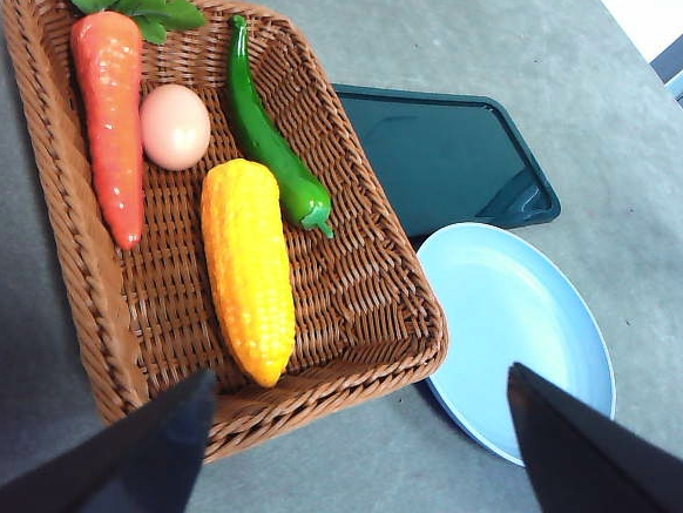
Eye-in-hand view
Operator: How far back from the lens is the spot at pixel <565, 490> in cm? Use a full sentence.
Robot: The distance between the lens and the spot at pixel <565, 490> is 9.3 cm.
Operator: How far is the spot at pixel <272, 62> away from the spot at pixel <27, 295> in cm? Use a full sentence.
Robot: Measured in 3D, the distance from the spot at pixel <272, 62> to the spot at pixel <27, 295> is 24.1 cm.
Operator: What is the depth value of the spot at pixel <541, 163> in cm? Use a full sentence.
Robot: Relative to the camera, the spot at pixel <541, 163> sits at a depth of 60.5 cm.
